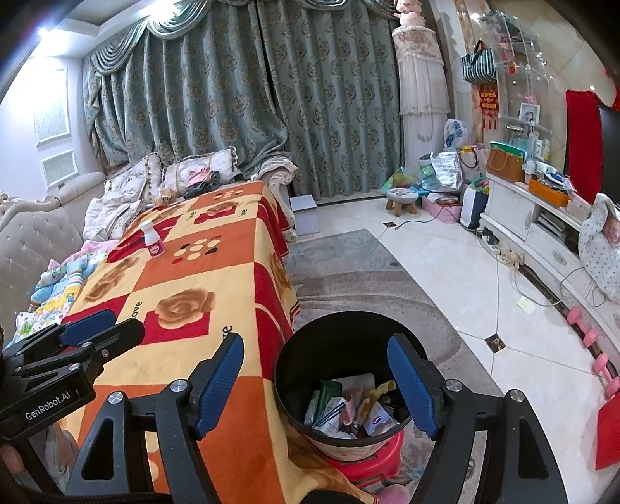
(1) If I'm looking through this camera, how far away is the point at 283,133?
Options: 2.57 m | 1.72 m
Solution: 1.72 m
(2) Taking 4 m as the threshold, is the point at 248,157 beyond it from the camera?
Options: No | Yes
Solution: No
(3) distance from camera to the point at 426,333?
Options: 1.20 m | 0.61 m | 0.43 m | 0.85 m
Solution: 0.85 m
